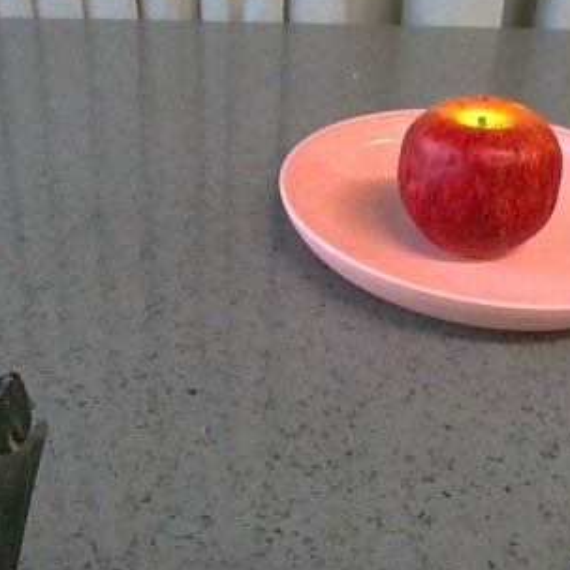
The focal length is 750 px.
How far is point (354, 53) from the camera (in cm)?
65.4
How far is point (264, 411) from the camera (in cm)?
26.4
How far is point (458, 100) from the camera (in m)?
0.343
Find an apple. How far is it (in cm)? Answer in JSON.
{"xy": [480, 157], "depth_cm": 30.8}
